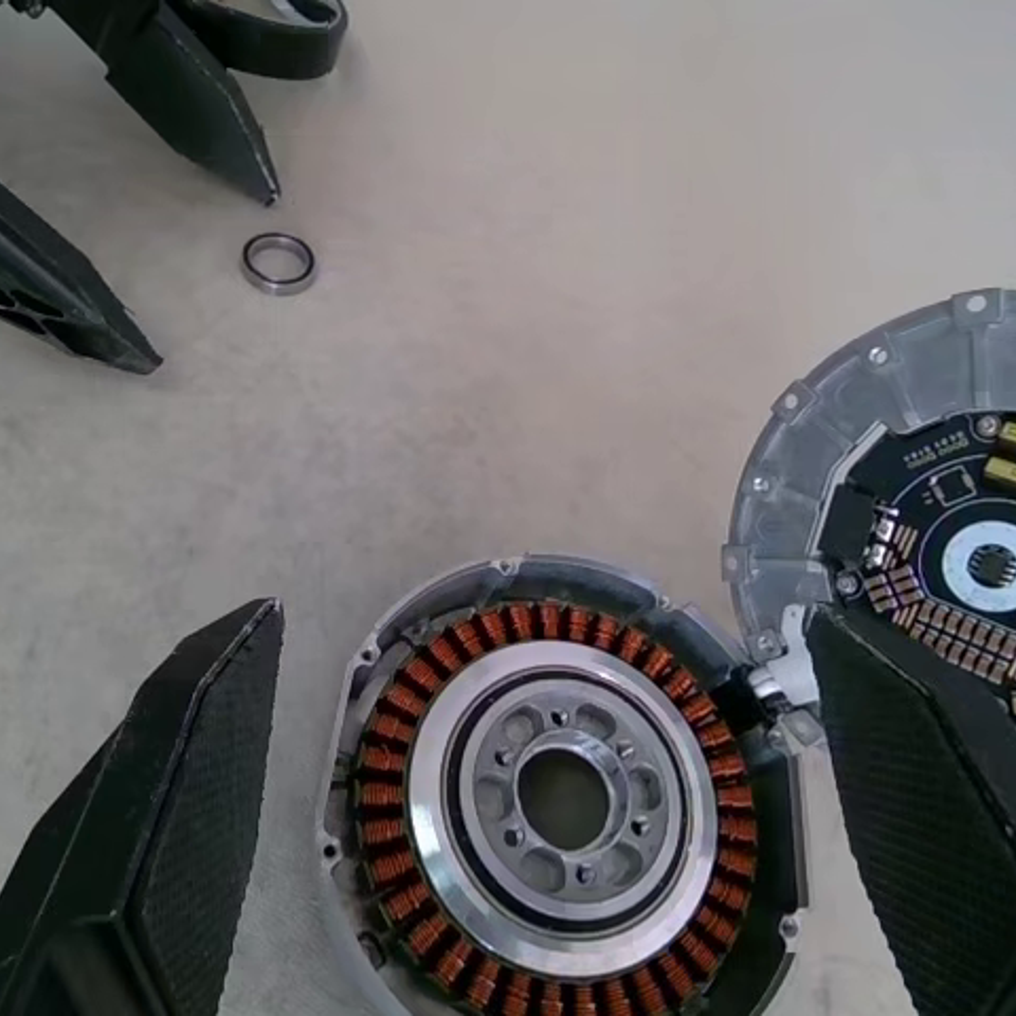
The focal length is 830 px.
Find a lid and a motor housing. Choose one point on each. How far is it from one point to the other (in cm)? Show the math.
Lid: at (974, 551), depth ≈ 13.0 cm
Motor housing: at (559, 794), depth ≈ 14.1 cm
Difference across the image ≈ 7.7 cm
Depth difference = 14.1 - 13.0 = 1.1 cm
Total distance = √(difference across the image² + depth difference²) = √(7.7² + 1.1²) = 7.8 cm
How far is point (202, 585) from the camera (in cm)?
16.7
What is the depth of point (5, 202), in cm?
16.5
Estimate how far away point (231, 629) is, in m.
0.091
